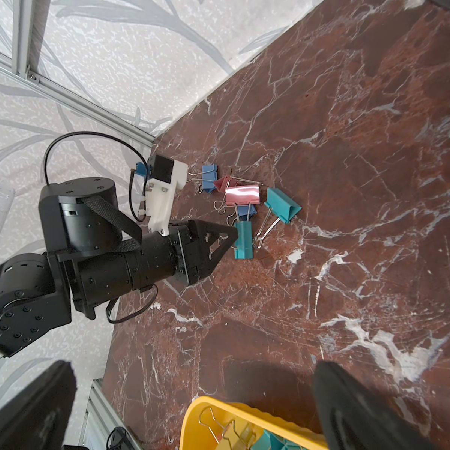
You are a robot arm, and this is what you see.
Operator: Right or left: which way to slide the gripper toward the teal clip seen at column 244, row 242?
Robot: right
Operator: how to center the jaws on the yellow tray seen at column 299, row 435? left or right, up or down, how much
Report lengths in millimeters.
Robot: right: 85 mm / down: 143 mm
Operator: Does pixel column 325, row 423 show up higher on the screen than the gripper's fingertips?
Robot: no
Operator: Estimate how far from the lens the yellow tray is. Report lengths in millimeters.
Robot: approximately 203 mm
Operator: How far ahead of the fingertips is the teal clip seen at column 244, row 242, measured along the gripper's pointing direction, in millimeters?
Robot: approximately 253 mm
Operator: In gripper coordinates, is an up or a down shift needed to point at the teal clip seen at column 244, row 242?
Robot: down
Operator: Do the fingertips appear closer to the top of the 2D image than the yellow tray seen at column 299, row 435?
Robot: yes
